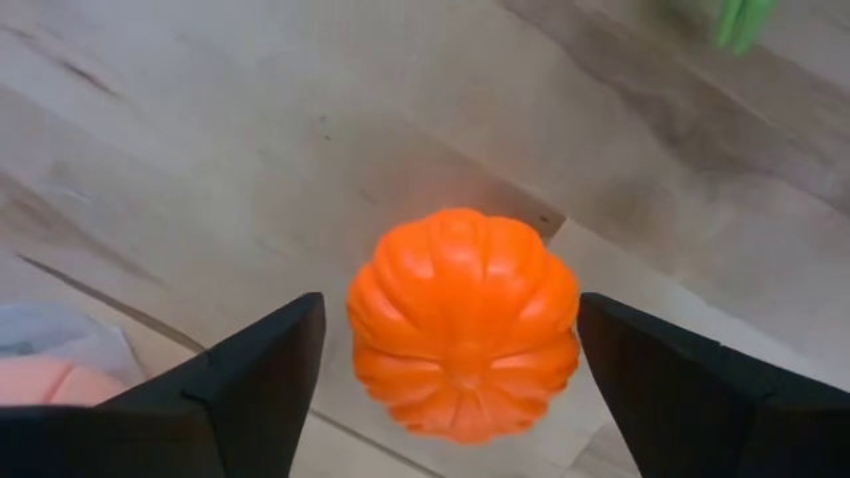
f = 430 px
I need the distance from the fingertips to the orange toy pumpkin @ (465, 294). In inches, please. about 1.2 inches
